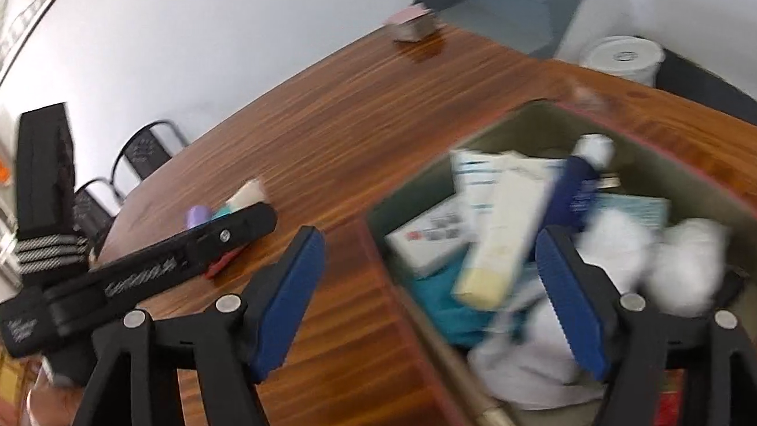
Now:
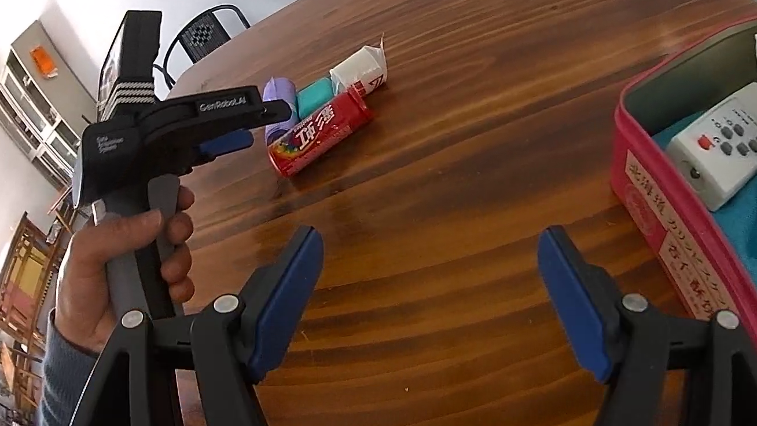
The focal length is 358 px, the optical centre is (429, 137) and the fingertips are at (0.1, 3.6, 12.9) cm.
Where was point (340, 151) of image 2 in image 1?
[239, 258]
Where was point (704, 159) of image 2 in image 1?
[409, 247]
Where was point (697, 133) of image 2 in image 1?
[409, 229]
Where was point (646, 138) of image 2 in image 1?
[370, 240]
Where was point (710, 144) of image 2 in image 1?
[419, 235]
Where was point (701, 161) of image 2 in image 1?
[406, 249]
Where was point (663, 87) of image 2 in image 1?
[400, 198]
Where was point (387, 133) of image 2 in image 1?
[268, 242]
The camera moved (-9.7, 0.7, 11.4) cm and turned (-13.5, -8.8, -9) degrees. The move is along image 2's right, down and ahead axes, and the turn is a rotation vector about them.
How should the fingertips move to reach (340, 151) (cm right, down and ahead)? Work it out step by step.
Same point in image 1: (239, 258)
Lens distortion: too large to triangulate
Depth by eye ≈ 28.3 cm
Right of the camera ≈ -7.2 cm
Down from the camera ≈ 1.1 cm
From the fingertips = (right, down, depth) − fingertips = (-7.2, 1.1, 28.3) − (0.1, 3.6, 12.9) = (-7.3, -2.5, 15.4) cm
Between the fingers? no
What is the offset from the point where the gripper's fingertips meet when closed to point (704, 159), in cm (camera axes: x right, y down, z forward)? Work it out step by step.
Same point in image 1: (409, 247)
Lens distortion: too large to triangulate
Depth by eye ≈ 11.5 cm
Right of the camera ≈ 11.3 cm
Down from the camera ≈ 0.9 cm
From the fingertips = (right, down, depth) − fingertips = (11.3, 0.9, 11.5) − (0.1, 3.6, 12.9) = (11.2, -2.7, -1.4) cm
Between the fingers? no
